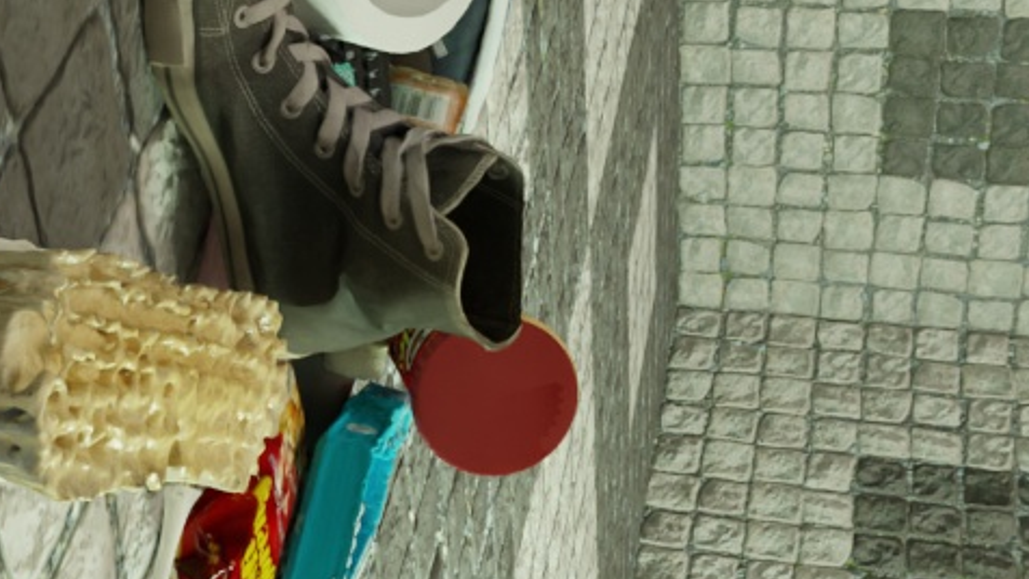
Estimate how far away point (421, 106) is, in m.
1.028
